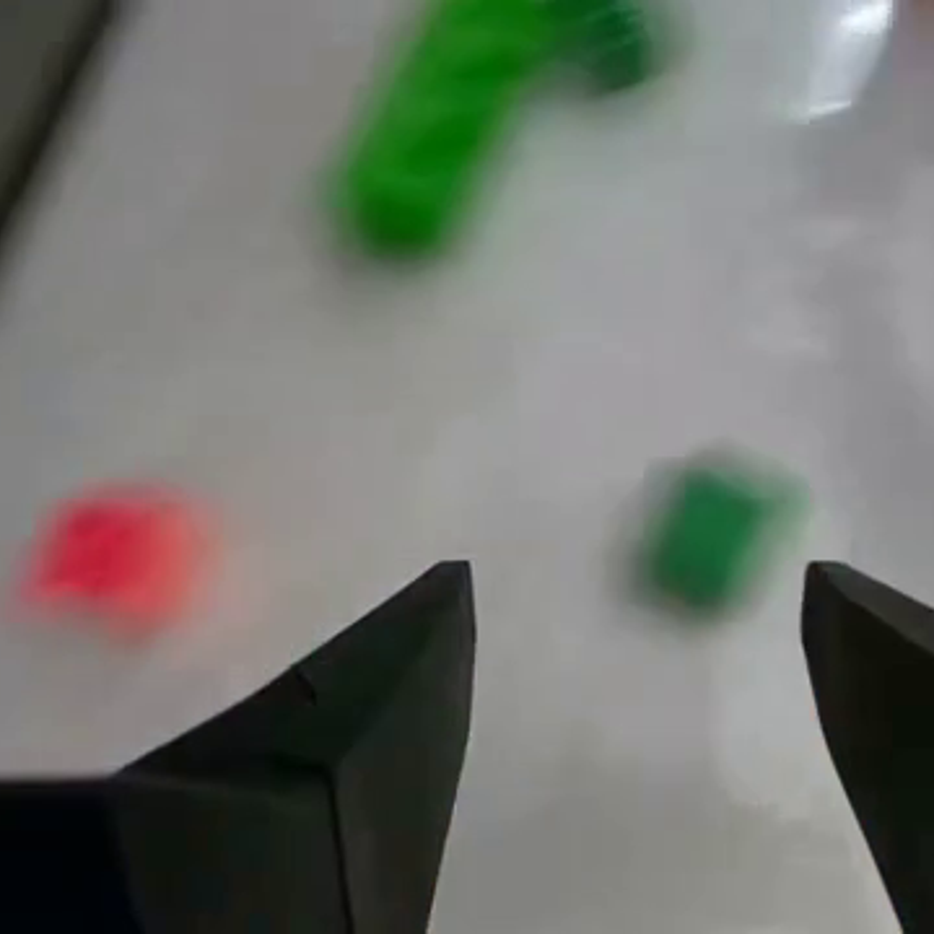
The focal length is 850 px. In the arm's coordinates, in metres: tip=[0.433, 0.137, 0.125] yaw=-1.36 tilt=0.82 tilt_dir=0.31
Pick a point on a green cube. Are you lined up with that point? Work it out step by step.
Green cube: pixel (714, 533)
Where the gripper would land if lowered vertically: (650, 748)
Gap right in the image ≈ 0.018 m
Gap up in the image ≈ 0.045 m
Image right, in the arm's axes = (cos(yaw), sin(yaw)) = (cos(-1.36), sin(-1.36)) = (0.209, -0.978)
Image up, in the arm's axes = (-sin(yaw), cos(yaw)) = (0.978, 0.209)
Move = gap right × image right + gap up × image up = 0.018 × (0.209, -0.978) + 0.045 × (0.978, 0.209) = (0.048, -0.008) m
Target = tip + move = (0.433, 0.137) + (0.048, -0.008) = (0.481, 0.129) m
Distance to move = √(0.048² + (-0.008)²) = 0.049 m
Lined up (within 0.02 m)? 0.049 ≥ 0.02, so no
